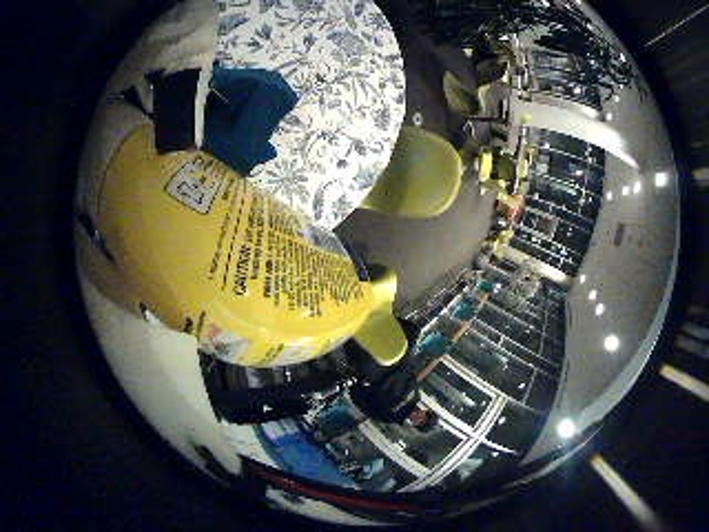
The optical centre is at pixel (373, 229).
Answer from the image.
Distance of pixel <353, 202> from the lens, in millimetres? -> ~508 mm
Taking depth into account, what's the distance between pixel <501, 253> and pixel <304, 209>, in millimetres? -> ~5617 mm
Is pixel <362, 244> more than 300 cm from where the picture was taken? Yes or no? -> no
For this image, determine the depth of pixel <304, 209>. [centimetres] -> ~41.8 cm
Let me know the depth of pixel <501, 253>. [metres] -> ~4.298 m
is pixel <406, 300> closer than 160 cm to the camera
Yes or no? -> no
